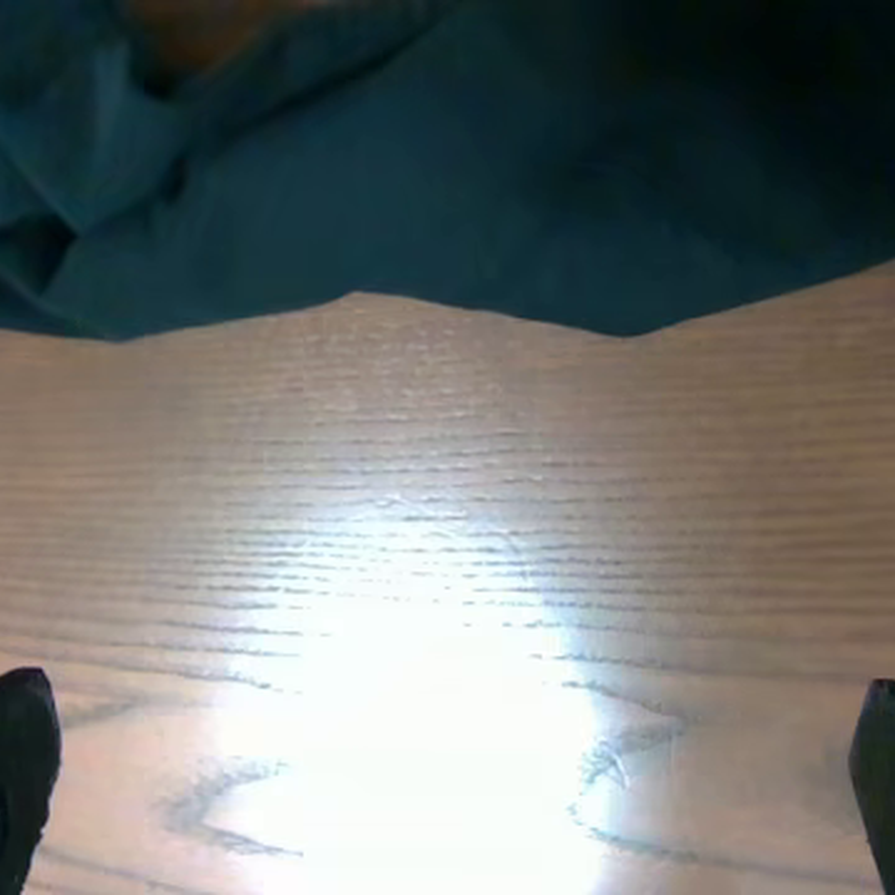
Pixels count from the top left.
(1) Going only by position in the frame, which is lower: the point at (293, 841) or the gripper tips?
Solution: The point at (293, 841).
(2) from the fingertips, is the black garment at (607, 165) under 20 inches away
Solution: Yes.
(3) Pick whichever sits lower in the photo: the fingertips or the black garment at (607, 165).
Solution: The fingertips.
